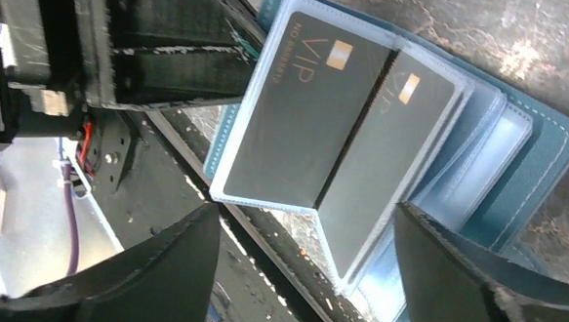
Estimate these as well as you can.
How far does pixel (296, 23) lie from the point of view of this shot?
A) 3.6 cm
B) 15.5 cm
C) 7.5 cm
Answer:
B) 15.5 cm
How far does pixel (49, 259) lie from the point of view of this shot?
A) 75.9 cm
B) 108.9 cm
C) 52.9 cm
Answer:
C) 52.9 cm
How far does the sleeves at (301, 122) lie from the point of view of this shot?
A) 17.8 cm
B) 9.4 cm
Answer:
A) 17.8 cm
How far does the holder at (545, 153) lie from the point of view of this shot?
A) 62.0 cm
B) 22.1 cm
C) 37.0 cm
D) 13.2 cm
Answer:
D) 13.2 cm
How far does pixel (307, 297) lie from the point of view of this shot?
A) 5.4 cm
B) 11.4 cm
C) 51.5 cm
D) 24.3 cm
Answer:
D) 24.3 cm
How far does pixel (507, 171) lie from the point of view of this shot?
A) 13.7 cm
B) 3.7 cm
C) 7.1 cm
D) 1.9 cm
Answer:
A) 13.7 cm
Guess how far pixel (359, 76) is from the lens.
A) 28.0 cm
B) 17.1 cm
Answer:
B) 17.1 cm
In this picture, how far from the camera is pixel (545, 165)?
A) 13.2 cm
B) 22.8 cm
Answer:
A) 13.2 cm
